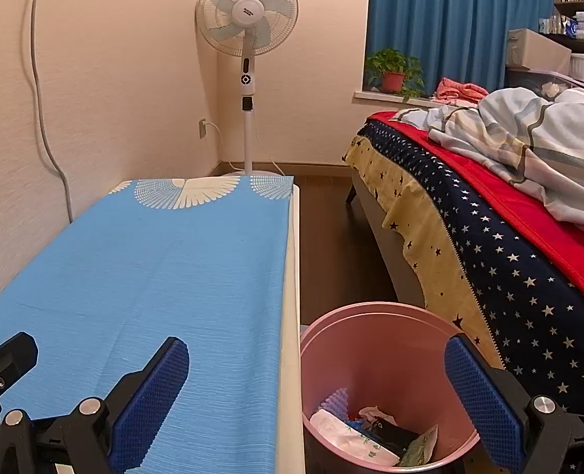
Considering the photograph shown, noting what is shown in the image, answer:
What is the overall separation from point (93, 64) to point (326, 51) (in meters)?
1.256

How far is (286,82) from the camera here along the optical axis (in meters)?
1.543

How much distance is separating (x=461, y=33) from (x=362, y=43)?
43.70 inches

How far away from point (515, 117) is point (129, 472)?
0.764 meters

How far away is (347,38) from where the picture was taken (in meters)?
1.418

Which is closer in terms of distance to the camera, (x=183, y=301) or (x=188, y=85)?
(x=183, y=301)

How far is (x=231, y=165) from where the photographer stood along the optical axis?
1757mm

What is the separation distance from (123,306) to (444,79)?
7.656ft

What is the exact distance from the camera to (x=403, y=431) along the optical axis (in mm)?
435

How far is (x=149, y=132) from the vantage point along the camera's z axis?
89.3 cm

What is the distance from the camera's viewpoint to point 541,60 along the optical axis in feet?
5.025

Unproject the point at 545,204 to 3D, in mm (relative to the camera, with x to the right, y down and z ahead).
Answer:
(347, -51, 334)

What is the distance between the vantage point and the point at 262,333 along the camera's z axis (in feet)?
1.068

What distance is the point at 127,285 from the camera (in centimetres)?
40.0

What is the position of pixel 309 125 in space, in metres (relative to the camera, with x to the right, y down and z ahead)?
(0.090, -0.613, 1.672)

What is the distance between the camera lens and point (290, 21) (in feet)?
3.825

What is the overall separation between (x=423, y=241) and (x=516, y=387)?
0.506 meters

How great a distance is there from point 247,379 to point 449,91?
2010 millimetres

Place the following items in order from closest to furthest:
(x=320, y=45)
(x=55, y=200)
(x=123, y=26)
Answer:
1. (x=55, y=200)
2. (x=123, y=26)
3. (x=320, y=45)

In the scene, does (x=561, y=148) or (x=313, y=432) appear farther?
(x=561, y=148)

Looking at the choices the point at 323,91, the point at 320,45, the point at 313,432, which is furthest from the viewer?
the point at 323,91

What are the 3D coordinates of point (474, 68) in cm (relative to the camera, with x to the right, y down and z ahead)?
(138.7, -134.9, 191.6)
